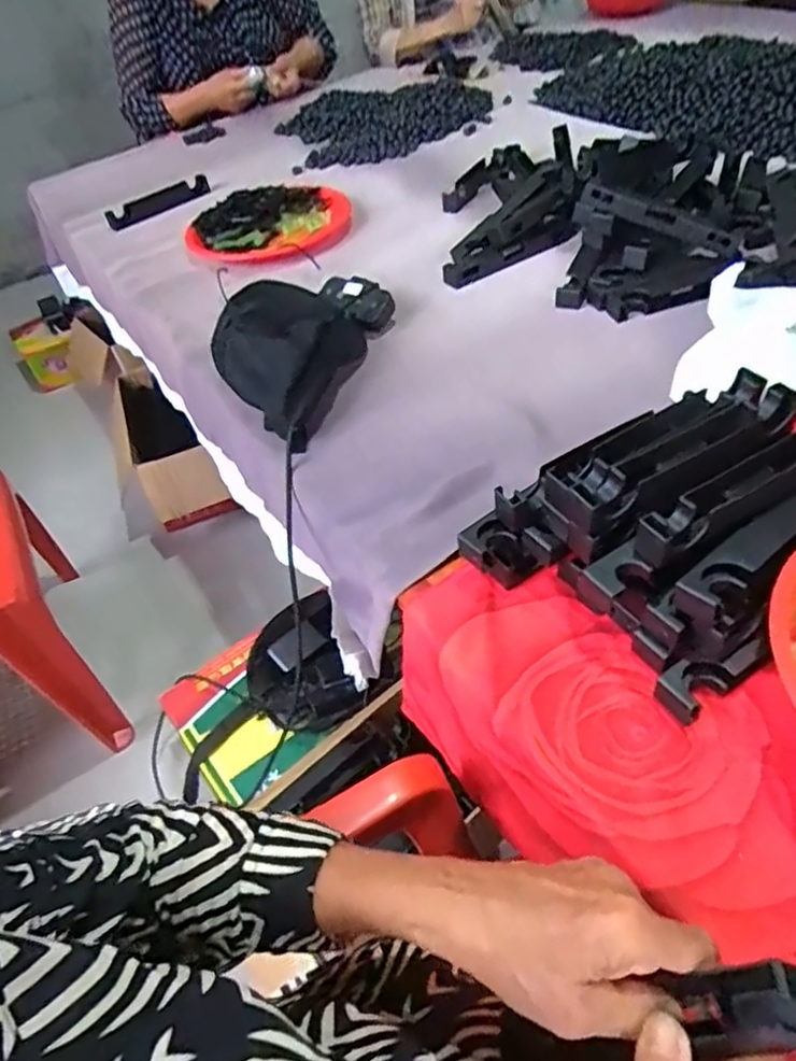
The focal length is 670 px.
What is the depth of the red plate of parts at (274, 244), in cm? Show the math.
Opposite edges: (184, 235), (351, 214)
Actual span ≈ 26.4 cm
Span in the image = √((351 − 184)² + (235 − 214)²) = 168 px
Depth = focal length × actual span ÷ span in the image = 670 × 26.4 ÷ 168 = 105.3 cm
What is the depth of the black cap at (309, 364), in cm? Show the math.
Opposite edges: (367, 279), (265, 430)
Actual span ≈ 20.5 cm
Span in the image = √((367 − 265)² + (430 − 279)²) = 182 px
Depth = focal length × actual span ÷ span in the image = 670 × 20.5 ÷ 182 = 75.5 cm
